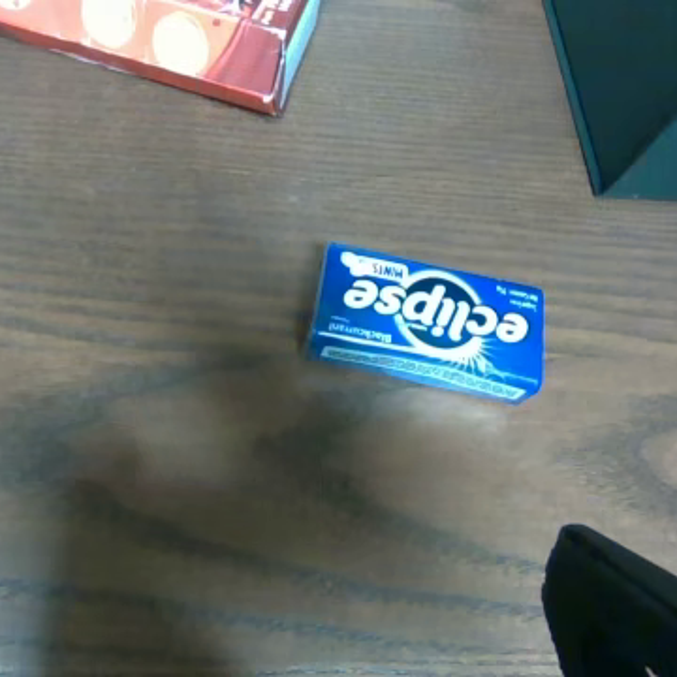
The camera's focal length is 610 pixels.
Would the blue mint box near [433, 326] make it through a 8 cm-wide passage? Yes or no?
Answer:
Yes.
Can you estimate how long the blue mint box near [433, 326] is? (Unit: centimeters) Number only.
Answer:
7.5
